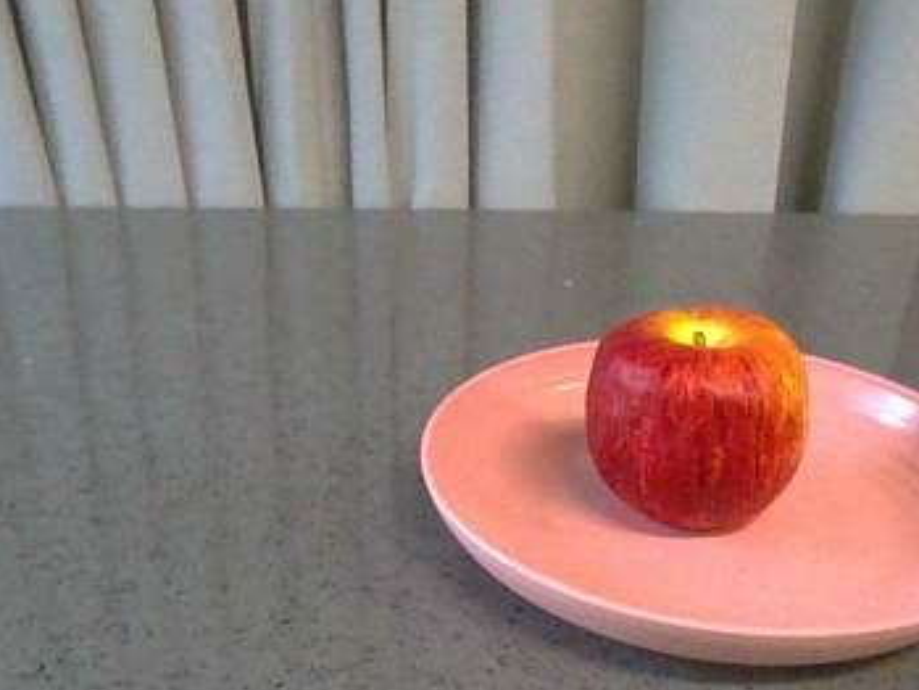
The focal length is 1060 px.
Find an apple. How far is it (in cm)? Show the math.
Pixel: (696, 388)
Edge pixels: (585, 418), (807, 418)
Size in the image = 807 − 585 = 222 px
Actual size ≈ 6.8 cm
Distance = focal length × actual size ÷ size in the image = 1060 × 6.8 ÷ 222 = 32.5 cm
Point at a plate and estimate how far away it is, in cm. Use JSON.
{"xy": [907, 517], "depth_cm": 35.2}
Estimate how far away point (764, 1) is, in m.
0.64
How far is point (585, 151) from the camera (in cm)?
71.6
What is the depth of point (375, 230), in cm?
66.3
